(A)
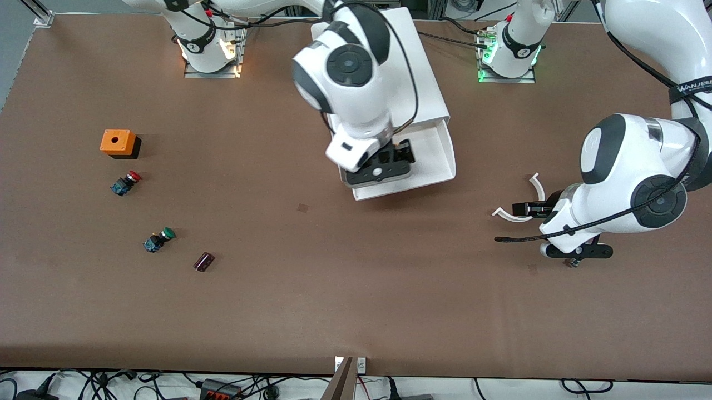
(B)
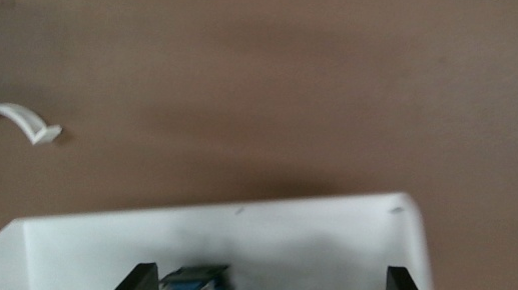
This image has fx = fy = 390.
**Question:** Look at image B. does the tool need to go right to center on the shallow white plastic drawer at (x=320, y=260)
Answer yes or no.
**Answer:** Yes

